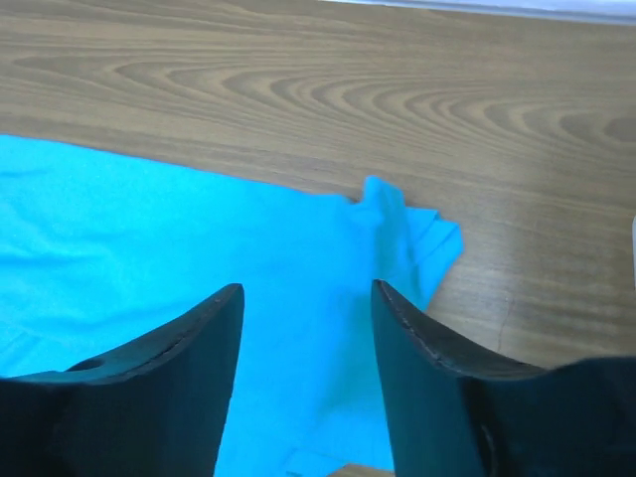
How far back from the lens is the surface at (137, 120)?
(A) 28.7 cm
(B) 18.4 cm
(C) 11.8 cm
(A) 28.7 cm
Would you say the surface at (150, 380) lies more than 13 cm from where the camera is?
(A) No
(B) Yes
(A) No
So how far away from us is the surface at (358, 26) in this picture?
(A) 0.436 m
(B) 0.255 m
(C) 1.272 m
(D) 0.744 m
(B) 0.255 m
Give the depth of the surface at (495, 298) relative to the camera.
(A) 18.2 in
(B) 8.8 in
(B) 8.8 in
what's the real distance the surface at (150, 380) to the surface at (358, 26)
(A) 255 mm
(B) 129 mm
(A) 255 mm
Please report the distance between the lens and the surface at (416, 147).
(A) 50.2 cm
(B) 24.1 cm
(B) 24.1 cm
